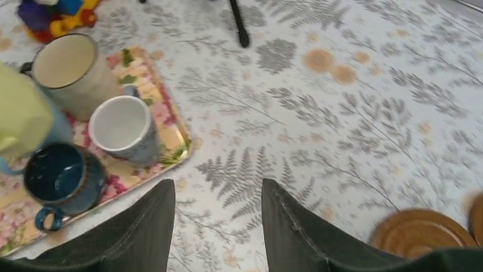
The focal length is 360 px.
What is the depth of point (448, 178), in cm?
40.0
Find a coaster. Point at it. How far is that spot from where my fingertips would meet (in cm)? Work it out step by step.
Where the fingertips would meet: pixel (217, 186), depth ≈ 14.9 cm
Coaster: pixel (416, 231), depth ≈ 37.3 cm
Forward = object depth - fingertip depth = 37.3 - 14.9 = 22.4 cm
Right of the fingertips ≈ 20.8 cm
Down from the fingertips ≈ 7.7 cm
Straight-line distance = sqrt(forward^2 + right^2 + down^2) = sqrt(22.4^2 + 20.8^2 + 7.7^2) = 31.5 cm
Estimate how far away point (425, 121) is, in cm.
43.2
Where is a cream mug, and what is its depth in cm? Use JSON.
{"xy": [69, 68], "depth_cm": 45.3}
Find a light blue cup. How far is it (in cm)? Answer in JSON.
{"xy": [61, 132], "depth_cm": 46.0}
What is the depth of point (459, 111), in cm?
43.0
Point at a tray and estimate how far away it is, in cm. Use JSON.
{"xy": [4, 209], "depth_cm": 46.6}
